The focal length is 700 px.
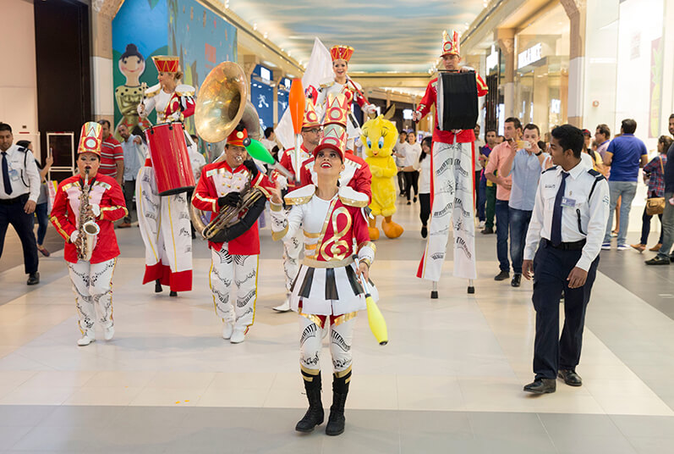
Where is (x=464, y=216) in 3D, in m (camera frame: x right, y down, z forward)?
(1.30, -0.11, 7.12)

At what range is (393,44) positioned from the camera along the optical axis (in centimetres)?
2750

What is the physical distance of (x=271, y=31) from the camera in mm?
24922

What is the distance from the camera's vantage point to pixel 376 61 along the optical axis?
3338cm

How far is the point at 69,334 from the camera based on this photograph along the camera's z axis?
582 cm

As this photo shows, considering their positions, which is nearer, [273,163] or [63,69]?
[273,163]

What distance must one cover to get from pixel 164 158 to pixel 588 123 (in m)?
10.0

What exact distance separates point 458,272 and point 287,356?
270cm

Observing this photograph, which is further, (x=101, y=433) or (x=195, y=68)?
(x=195, y=68)

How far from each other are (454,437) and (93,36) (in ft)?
38.3

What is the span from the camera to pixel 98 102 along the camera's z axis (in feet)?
43.2

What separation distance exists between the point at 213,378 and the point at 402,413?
1.38 metres

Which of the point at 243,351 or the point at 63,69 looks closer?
the point at 243,351

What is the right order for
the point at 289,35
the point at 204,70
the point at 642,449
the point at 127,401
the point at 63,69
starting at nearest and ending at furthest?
the point at 642,449, the point at 127,401, the point at 63,69, the point at 204,70, the point at 289,35

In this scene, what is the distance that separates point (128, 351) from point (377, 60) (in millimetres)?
29220

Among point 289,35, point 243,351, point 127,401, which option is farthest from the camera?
point 289,35

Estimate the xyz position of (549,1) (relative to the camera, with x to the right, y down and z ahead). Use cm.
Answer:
(492, -522, 1622)

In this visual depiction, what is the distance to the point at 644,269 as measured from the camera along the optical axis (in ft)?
28.1

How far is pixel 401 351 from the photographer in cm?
535

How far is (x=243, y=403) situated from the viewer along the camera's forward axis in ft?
14.0

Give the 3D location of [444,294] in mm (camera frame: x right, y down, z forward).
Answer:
(1119, 700, 7293)

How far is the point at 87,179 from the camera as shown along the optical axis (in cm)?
538

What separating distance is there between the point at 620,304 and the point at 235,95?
167 inches
